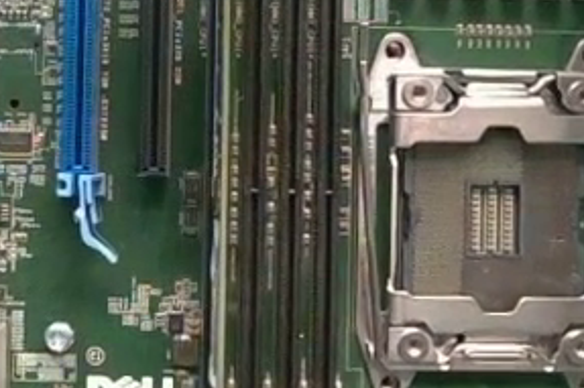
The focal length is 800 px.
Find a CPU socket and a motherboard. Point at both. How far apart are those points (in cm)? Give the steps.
CPU socket: pixel (495, 208), depth ≈ 22.4 cm
Motherboard: pixel (277, 68), depth ≈ 22.5 cm
Offset in the image plane ≈ 7.2 cm
Depth offset = 22.5 - 22.4 = 0.1 cm
Total distance = √(offset in the image plane² + depth offset²) = √(7.2² + 0.1²) = 7.2 cm
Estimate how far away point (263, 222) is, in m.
0.22
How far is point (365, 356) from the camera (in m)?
0.22
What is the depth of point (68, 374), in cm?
22.5
